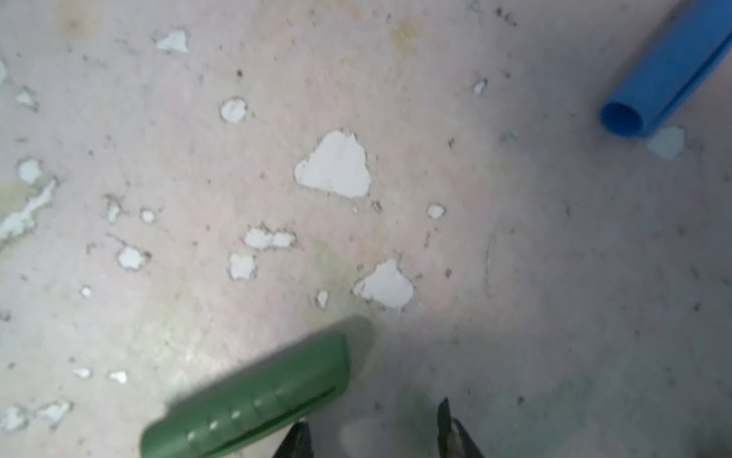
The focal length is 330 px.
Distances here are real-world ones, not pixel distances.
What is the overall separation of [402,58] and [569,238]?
7.0cm

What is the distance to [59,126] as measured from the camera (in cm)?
9.4

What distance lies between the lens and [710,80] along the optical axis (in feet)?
0.33

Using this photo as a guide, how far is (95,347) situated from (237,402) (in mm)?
44

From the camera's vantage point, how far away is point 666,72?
0.293 ft

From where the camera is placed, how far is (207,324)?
3.72 inches

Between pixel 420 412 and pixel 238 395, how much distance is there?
0.05 metres

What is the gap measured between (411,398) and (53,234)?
110 mm

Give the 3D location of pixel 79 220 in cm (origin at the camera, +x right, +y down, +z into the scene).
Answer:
(-7.9, -0.2, 9.3)

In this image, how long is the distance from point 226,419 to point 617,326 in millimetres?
118

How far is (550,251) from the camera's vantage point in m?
0.10

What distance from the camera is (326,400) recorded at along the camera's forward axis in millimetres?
93

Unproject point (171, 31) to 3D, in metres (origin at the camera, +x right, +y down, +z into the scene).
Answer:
(-0.053, -0.050, 0.095)

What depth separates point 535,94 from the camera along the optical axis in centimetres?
9.9

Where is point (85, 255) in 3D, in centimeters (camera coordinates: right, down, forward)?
(-7.8, 0.7, 9.3)

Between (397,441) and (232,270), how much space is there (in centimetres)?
6.8

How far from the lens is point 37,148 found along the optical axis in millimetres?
93

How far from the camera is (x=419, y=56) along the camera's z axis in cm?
9.7
